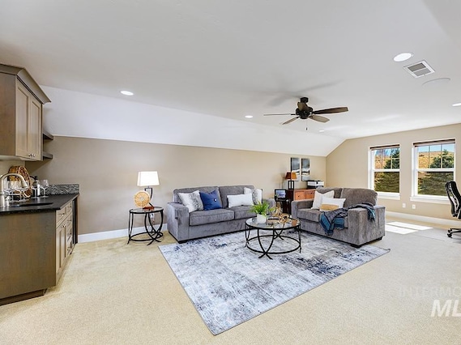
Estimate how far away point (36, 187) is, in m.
3.467
